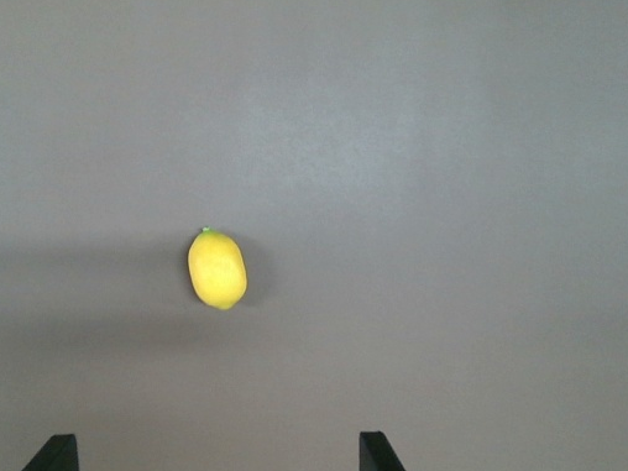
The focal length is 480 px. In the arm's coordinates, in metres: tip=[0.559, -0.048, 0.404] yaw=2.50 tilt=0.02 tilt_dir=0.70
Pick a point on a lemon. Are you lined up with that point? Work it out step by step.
Lemon: pixel (216, 266)
Where the gripper would land: (239, 276)
Error right in the picture ≈ -0.023 m
Error up in the picture ≈ 0.011 m
Picture right, in the arm's axes = (cos(yaw), sin(yaw)) = (cos(2.50), sin(2.50)) = (-0.801, 0.598)
Picture up, in the arm's axes = (-sin(yaw), cos(yaw)) = (-0.598, -0.801)
Move = error right × picture right + error up × picture up = -0.023 × (-0.801, 0.598) + 0.011 × (-0.598, -0.801) = (0.012, -0.023) m
New position = tip + move = (0.559, -0.048) + (0.012, -0.023) = (0.571, -0.071) m
Length of the move = √(0.012² + (-0.023)²) = 0.026 m
Lined up (within 0.02 m)? 0.026 ≥ 0.02, so no
